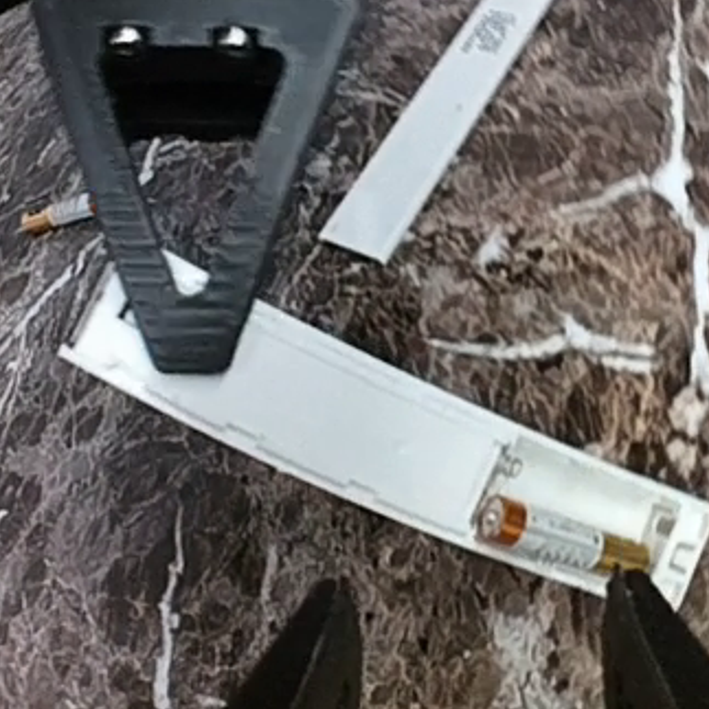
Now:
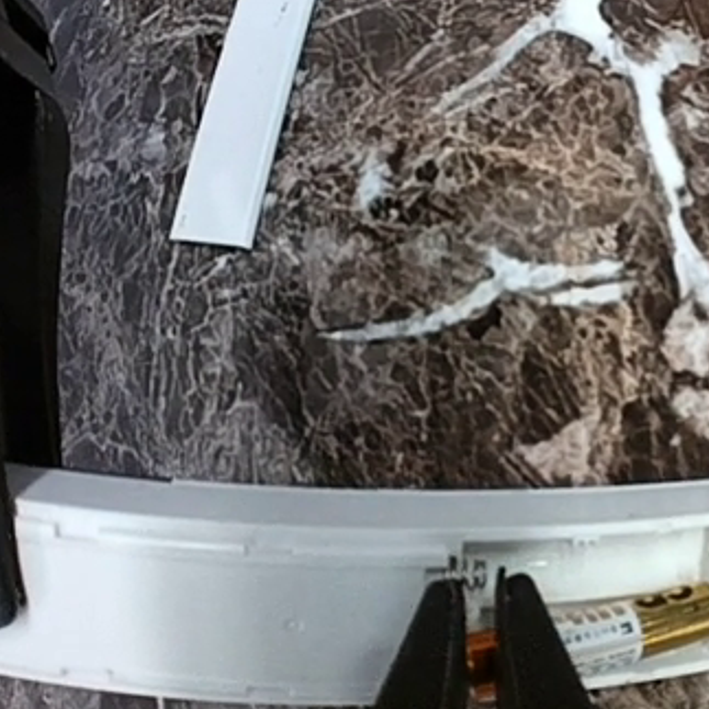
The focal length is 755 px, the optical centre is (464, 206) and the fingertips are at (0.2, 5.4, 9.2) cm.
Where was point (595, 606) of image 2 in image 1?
[578, 522]
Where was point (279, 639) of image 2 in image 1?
[385, 454]
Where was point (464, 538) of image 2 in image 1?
[520, 434]
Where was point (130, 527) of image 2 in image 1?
[327, 344]
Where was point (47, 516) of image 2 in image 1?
[274, 316]
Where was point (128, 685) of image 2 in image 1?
[265, 453]
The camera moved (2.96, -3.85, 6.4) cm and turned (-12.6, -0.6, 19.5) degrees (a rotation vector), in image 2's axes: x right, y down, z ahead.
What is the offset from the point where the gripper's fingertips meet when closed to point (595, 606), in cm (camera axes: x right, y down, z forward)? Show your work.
In image 1: (578, 522)
Lens distortion: noticeable, but triangulation still works here
With the camera's turn undone = (578, 522) rotated by (12.6, 0.6, -19.5) degrees = (646, 291)
Disparity in y = 291 − 606 = -315 px
Pixels from centre = 291 − 206 = 85 px
Depth = (focal length × move down − pixels from centre × move ahead) / disparity = (755 × (-3.85) − 85 × 6.4) / (-315) = (-2906.75 − 544) / (-315) = -3450.75 / (-315) = 11.0 cm
Right of the camera ≈ 2.1 cm
Down from the camera ≈ 6.5 cm
From the fingertips = (right, down, depth) − fingertips = (2.1, 6.5, 11.0) − (0.2, 5.4, 9.2) = (1.9, 1.1, 1.8) cm
Between the fingers? maybe
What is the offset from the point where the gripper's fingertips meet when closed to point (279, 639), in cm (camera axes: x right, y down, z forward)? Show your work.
In image 1: (385, 454)
Lens distortion: too large to triangulate
Depth by eye ≈ 8.9 cm
Right of the camera ≈ -2.5 cm
Down from the camera ≈ 5.9 cm
From the fingertips = (right, down, depth) − fingertips = (-2.5, 5.9, 8.9) − (0.2, 5.4, 9.2) = (-2.7, 0.5, -0.3) cm
Between the fingers? maybe
